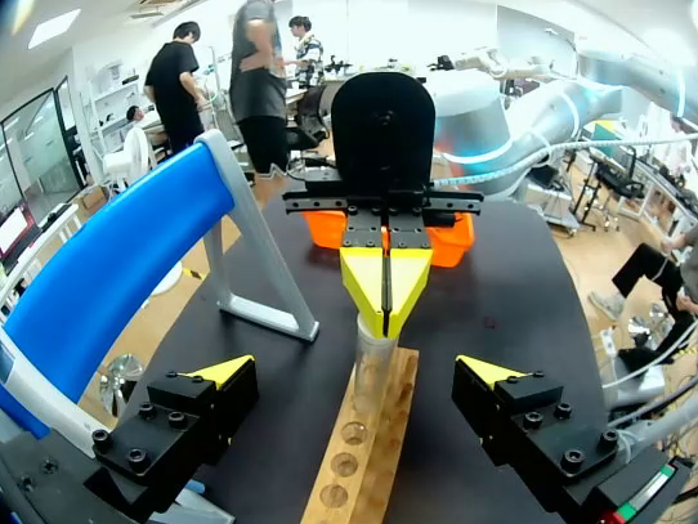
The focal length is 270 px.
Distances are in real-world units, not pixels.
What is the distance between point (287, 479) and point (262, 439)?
5.8 cm

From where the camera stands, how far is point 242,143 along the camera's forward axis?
2382 mm

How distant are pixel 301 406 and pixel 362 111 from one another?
1.012 ft

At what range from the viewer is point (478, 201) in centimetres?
17.5

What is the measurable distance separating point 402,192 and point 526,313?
352 millimetres

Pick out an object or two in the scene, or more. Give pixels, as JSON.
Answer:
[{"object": "test tube", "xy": [371, 376]}]

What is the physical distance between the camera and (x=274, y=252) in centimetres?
28.8

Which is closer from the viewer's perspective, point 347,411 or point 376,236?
point 376,236

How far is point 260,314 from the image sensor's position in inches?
14.80

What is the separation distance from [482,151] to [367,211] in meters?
0.171

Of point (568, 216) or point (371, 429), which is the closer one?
point (371, 429)

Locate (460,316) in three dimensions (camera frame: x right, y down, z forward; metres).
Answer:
(0.168, 0.082, 0.384)

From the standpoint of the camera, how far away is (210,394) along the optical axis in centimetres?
6.6

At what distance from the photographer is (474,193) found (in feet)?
0.573

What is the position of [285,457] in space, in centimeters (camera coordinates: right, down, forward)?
(-7.2, 22.0, 24.4)

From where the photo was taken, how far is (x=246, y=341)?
358 mm

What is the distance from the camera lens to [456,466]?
0.226 meters

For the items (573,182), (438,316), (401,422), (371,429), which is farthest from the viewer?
(573,182)
